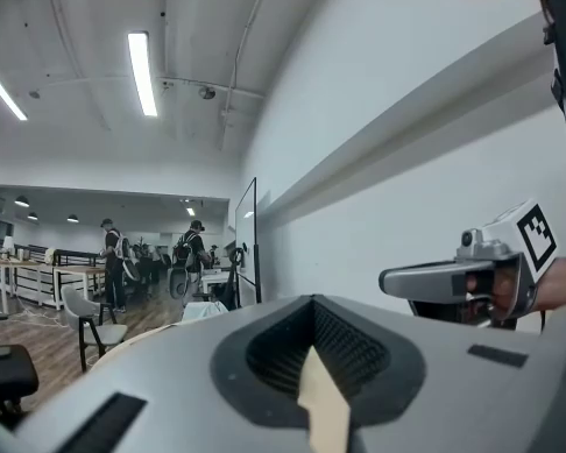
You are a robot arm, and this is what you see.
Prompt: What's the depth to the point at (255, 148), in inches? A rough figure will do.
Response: ~87 in

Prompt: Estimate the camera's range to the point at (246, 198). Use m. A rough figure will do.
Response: ~1.83 m

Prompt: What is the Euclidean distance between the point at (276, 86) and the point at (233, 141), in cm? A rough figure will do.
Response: ~173 cm

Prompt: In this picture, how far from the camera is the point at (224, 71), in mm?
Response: ~1723 mm

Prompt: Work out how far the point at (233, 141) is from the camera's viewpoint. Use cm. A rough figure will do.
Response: ~309 cm

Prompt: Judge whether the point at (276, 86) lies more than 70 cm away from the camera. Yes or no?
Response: yes

